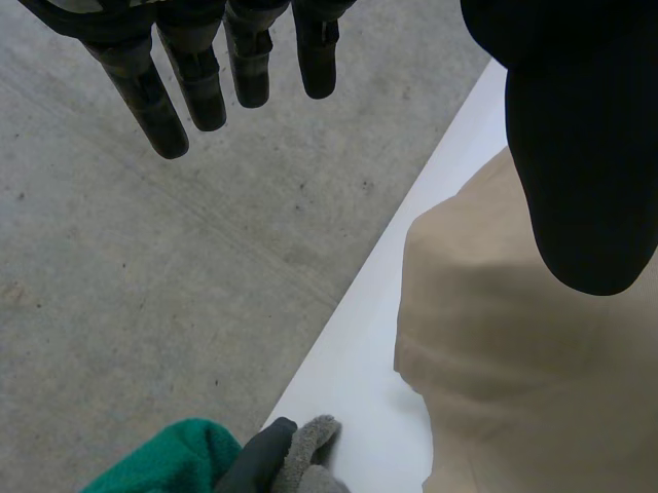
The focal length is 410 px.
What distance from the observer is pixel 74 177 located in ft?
1.971

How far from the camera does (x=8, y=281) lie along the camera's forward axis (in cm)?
56.2

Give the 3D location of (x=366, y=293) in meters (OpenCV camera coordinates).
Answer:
(0.054, 0.064, 0.598)

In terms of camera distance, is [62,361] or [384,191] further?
[384,191]

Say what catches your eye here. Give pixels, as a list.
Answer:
- tan cloth (515, 390)

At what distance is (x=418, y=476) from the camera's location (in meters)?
0.268

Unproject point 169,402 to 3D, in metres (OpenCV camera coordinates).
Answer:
(-0.243, 0.230, 0.606)

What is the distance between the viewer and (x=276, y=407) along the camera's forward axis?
0.639m

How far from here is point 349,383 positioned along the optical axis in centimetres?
45.0

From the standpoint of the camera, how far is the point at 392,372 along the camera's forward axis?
0.382 m

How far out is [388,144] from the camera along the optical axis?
75.8cm

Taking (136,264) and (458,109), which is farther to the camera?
(458,109)

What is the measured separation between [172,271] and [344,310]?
0.276 metres

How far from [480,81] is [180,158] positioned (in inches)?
23.42

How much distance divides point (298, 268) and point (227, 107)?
0.974 feet

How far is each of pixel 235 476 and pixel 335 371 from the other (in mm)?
228

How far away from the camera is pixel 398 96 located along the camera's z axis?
776mm
